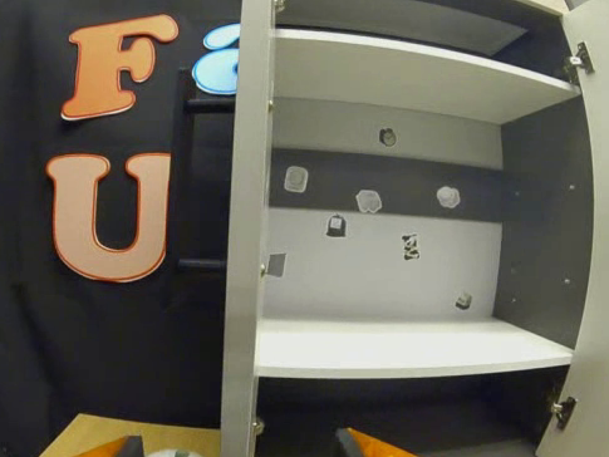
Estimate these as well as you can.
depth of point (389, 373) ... 42.3 centimetres.
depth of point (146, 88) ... 81.8 centimetres.
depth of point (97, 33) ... 79.8 centimetres.
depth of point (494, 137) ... 73.8 centimetres.
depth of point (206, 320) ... 81.8 centimetres.
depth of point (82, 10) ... 80.3 centimetres.
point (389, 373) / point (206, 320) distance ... 50.3 centimetres.
